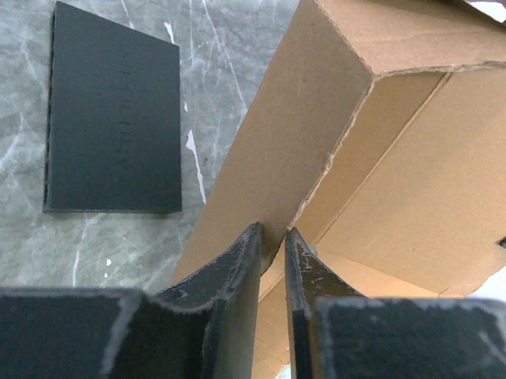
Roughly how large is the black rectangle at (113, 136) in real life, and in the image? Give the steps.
Real span ≈ 15.7 cm
Endpoints: (112, 211), (115, 23)
Span in the image = √((115 − 112)² + (211 − 23)²) = 188 px
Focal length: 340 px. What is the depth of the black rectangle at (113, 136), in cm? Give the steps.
Distance = focal length × real span / span in the image = 340 × 15.7 / 188 = 28.4 cm
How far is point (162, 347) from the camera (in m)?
0.042
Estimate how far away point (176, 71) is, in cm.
31.7
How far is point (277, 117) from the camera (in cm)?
14.7
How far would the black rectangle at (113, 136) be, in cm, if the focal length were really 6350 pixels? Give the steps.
Distance = focal length × real span / span in the image = 6350 × 15.7 / 188 = 530.3 cm
